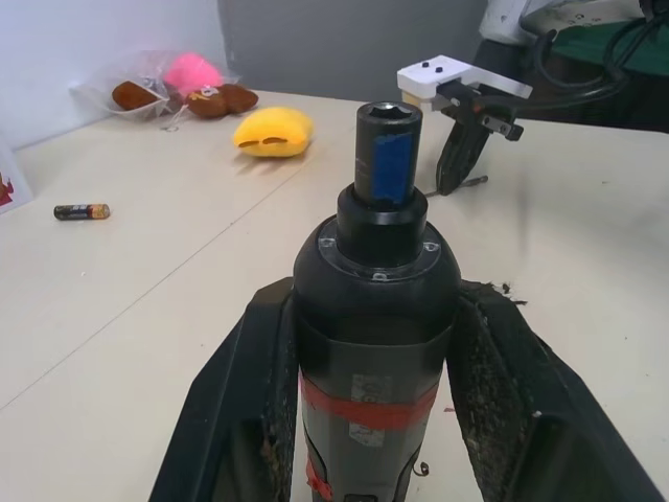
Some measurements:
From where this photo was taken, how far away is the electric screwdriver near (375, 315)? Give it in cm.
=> approximately 7.3 centimeters
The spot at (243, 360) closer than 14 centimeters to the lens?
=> yes
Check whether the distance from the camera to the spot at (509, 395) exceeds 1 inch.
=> yes
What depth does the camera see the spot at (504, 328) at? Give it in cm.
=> approximately 7.0 centimeters
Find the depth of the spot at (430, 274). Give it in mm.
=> approximately 76 millimeters
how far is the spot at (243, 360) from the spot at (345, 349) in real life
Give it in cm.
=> approximately 2.0 centimeters
